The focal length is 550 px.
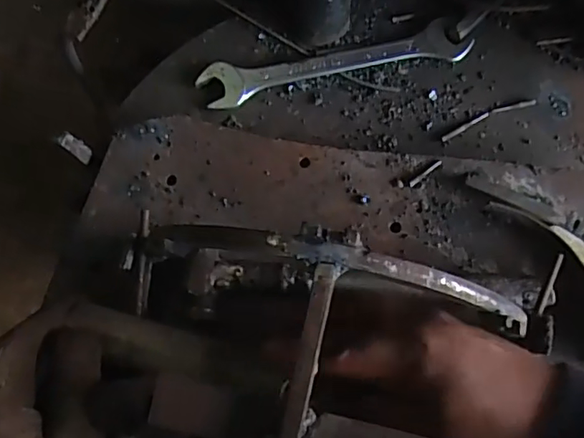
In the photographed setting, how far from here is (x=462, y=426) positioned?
25.2 cm

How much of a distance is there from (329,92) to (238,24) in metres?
0.096

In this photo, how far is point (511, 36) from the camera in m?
0.437

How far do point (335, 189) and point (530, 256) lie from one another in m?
0.141

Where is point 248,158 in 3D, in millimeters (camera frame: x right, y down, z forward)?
(-31, -44, 397)

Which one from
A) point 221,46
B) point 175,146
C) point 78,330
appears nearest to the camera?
point 78,330

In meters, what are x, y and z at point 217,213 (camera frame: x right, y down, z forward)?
(-0.052, -0.004, 0.388)

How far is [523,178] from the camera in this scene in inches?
15.03

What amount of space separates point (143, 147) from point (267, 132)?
0.092 metres

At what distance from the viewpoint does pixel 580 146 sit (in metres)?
0.407

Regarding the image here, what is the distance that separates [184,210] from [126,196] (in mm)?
43

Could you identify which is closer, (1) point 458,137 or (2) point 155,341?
(2) point 155,341

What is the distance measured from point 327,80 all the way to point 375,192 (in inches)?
4.14

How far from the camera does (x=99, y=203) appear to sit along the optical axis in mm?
395

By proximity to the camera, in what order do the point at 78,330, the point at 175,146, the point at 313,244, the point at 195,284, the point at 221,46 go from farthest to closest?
the point at 221,46 > the point at 175,146 > the point at 195,284 > the point at 78,330 > the point at 313,244

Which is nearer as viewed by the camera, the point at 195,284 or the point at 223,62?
the point at 195,284

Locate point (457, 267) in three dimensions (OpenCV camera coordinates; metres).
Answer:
(0.113, 0.033, 0.370)

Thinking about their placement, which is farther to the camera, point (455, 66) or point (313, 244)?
point (455, 66)

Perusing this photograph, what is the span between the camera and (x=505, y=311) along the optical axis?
0.278 m

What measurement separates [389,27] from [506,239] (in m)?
0.193

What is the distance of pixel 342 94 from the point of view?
428mm

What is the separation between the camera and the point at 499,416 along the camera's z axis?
0.249 m

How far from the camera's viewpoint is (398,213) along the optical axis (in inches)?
15.04
